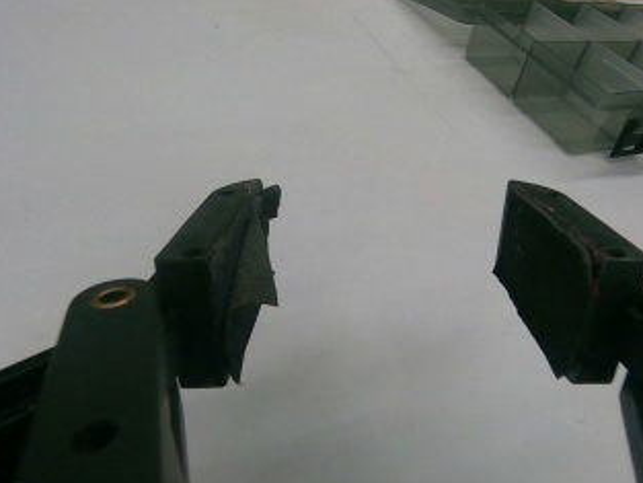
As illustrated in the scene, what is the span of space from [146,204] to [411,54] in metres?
0.227

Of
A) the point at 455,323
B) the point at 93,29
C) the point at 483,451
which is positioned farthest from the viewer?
the point at 93,29

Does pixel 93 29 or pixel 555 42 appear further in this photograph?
pixel 93 29

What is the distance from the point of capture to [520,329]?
6.50 inches

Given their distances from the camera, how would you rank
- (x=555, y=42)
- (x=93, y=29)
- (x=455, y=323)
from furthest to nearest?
(x=93, y=29), (x=555, y=42), (x=455, y=323)

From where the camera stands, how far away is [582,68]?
0.277m

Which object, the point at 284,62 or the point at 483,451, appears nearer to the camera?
the point at 483,451

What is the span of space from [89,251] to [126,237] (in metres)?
0.013

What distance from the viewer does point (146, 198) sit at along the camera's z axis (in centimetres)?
19.4

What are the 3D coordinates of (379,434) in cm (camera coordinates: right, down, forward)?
(1.8, 5.9, 13.5)

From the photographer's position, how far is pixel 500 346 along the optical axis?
0.160 metres

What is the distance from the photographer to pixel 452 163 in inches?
9.26

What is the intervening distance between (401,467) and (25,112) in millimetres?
230

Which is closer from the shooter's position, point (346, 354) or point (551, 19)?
point (346, 354)

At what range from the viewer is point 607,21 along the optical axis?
0.309 m

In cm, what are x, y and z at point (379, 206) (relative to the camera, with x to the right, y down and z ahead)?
(2.7, -1.6, 20.5)

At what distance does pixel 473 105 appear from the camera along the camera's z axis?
281 millimetres

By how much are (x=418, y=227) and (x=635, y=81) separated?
17.6 centimetres

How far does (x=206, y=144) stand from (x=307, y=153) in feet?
0.161

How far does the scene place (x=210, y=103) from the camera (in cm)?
24.9

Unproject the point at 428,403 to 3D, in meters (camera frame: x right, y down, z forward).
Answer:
(0.035, 0.053, 0.143)

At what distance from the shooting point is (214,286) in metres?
0.079

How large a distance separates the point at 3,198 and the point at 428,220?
0.175 metres
